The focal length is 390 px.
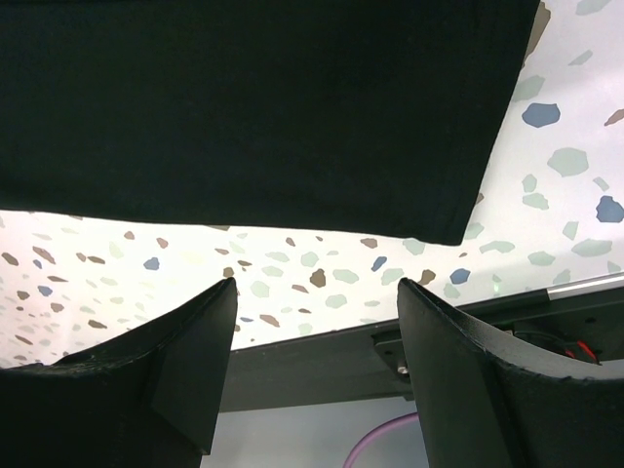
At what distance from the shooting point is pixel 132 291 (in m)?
0.324

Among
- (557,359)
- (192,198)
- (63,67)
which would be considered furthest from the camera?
(192,198)

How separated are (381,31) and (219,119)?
0.089m

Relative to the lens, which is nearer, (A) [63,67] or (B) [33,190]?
(A) [63,67]

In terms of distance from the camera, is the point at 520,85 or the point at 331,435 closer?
the point at 520,85

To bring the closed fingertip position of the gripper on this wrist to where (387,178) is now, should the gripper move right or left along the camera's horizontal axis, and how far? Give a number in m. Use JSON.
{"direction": "right", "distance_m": 0.037}

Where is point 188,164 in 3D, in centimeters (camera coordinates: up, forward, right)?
(4.3, 21.7, -7.4)

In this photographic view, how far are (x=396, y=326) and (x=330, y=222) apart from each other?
115 mm

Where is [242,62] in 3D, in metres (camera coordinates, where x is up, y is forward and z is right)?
(0.080, 0.172, -0.035)

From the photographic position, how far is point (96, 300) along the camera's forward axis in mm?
343

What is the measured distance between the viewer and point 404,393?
1.212ft

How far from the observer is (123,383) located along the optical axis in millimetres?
63

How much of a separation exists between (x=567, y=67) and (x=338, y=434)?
439 millimetres

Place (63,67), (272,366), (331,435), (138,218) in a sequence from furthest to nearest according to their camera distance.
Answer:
(331,435) > (272,366) > (138,218) > (63,67)

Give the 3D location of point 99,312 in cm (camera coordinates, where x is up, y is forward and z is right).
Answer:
(-6.8, 35.9, -20.8)

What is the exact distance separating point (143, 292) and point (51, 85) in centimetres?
17.8

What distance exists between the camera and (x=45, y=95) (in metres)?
0.198

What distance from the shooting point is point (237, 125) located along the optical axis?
195 millimetres

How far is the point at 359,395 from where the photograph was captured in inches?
15.24

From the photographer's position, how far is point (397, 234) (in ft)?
0.753

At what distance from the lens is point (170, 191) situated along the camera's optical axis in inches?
9.15

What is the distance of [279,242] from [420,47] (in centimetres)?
14.4

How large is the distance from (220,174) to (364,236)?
0.306 feet

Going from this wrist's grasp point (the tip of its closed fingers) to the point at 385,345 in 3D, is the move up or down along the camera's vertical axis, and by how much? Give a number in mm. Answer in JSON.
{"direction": "down", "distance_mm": 66}

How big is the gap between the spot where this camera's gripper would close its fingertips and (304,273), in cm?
12.4

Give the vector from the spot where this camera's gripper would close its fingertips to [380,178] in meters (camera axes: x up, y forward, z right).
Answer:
(0.051, 0.055, 0.034)

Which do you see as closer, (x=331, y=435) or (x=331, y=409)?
(x=331, y=409)
